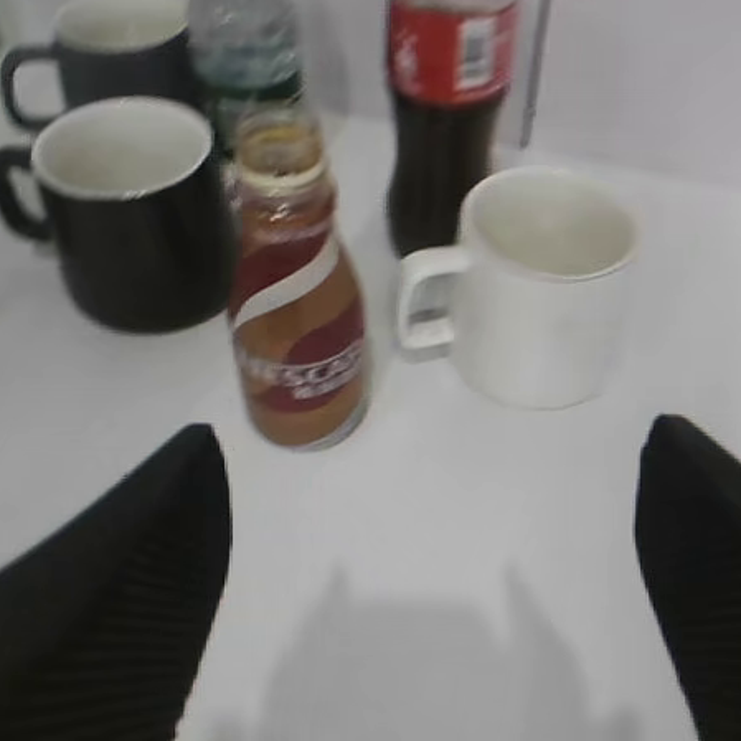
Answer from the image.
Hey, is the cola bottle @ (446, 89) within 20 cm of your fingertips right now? No
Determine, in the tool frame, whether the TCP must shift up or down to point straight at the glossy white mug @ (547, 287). Down
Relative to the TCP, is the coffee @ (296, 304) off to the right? No
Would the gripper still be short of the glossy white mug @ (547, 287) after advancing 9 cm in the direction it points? Yes
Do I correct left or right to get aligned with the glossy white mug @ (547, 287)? Right
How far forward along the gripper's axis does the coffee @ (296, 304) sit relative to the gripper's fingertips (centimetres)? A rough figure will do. 16 cm
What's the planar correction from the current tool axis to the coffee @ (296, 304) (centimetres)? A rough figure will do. 5 cm to the left and 4 cm down
